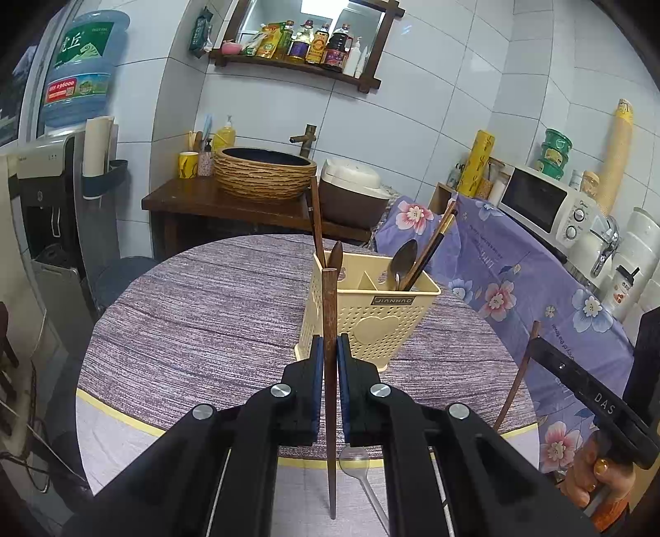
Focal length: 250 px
Prompt: Any idea how far the table located at (185, 314) is from point (309, 495)? Answer "none" if you can't see it.
Response: 0.304 m

Prompt: From this vantage point, how far off is point (451, 308)?
Response: 0.549 m

Prompt: Which sits closer to the camera, point (296, 151) or point (449, 298), in this frame?
Response: Point (449, 298)

